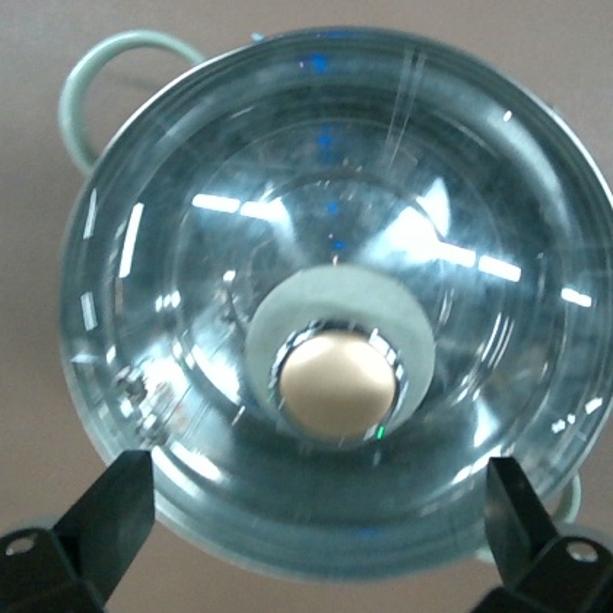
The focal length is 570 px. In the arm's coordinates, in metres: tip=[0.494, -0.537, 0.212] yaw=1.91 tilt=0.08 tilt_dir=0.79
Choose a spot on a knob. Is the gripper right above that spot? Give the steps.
Knob: pixel (339, 380)
Where the gripper would land: (322, 450)
Error right in the picture ~ 0.006 m
Error up in the picture ~ 0.024 m
Picture right, in the arm's axes = (cos(yaw), sin(yaw)) = (cos(1.91), sin(1.91)) = (-0.333, 0.943)
Picture up, in the arm's axes = (-sin(yaw), cos(yaw)) = (-0.943, -0.333)
Move = error right * picture right + error up * picture up = 0.006 * (-0.333, 0.943) + 0.024 * (-0.943, -0.333) = (-0.025, -0.002) m
Target = tip + move = (0.494, -0.537) + (-0.025, -0.002) = (0.469, -0.539) m
Length of the move = sqrt((-0.025)**2 + (-0.002)**2) = 0.025 m
Lined up (within 0.02 m)? 0.025 >= 0.02, so no
